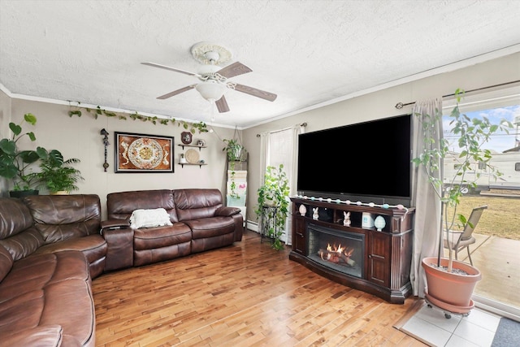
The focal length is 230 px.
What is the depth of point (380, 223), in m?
2.52
